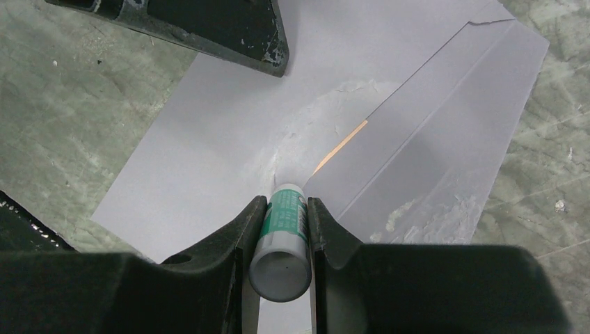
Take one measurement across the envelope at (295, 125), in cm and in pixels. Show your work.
True span ≈ 19.8 cm
Endpoints: (144, 136), (521, 111)
Span in pixels = √((521 − 144)² + (136 − 111)²) = 378 px
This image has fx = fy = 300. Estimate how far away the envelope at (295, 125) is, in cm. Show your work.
Distance from the camera = focal length × true span ÷ span in pixels = 300 × 19.8 ÷ 378 = 15.7 cm
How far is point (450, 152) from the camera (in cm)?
16.0
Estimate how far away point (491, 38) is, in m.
0.145
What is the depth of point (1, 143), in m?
0.164
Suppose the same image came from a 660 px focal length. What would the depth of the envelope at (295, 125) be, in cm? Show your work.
Distance from the camera = focal length × true span ÷ span in pixels = 660 × 19.8 ÷ 378 = 34.6 cm
